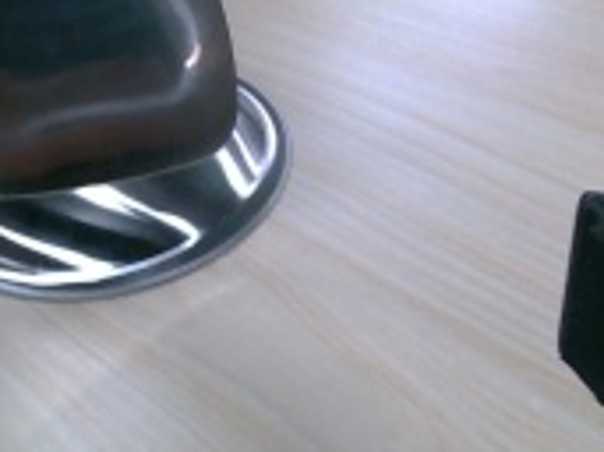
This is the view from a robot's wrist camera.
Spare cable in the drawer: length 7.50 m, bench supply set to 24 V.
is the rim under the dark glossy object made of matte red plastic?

No, the rim is shiny and silver, like chrome or polished metal.

Estimate the distance from the camera to the point at x=40, y=347. Answer in centimetres. Answer in a sentence.

The point at x=40, y=347 lies at roughly 23.5 centimetres from the camera.

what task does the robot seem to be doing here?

The exact task isn't clear, but the camera is close to a dark glossy object with a shiny round rim, perhaps to handle it.

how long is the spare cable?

7.50 m

Order the spot at x=68, y=54 and the point at x=390, y=65 by distance to the camera: which is closest? Answer in a sentence.

Out of the spot at x=68, y=54 and the point at x=390, y=65, closest to the camera is the spot at x=68, y=54.

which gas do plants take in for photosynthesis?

Carbon dioxide

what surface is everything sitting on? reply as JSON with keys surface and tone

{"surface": "wood-grain tabletop", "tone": "light"}

